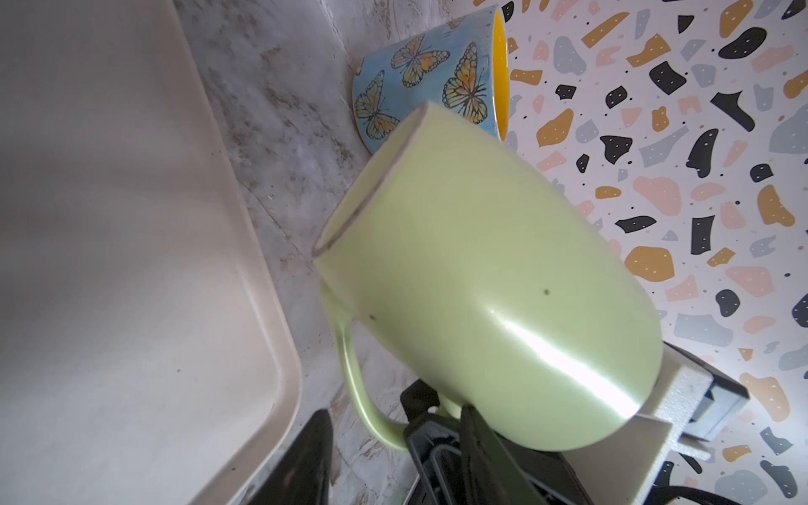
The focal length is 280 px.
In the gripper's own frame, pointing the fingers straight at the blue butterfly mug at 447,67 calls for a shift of 3.2 cm to the right and 11.2 cm up.
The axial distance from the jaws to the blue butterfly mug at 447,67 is 16.0 cm.
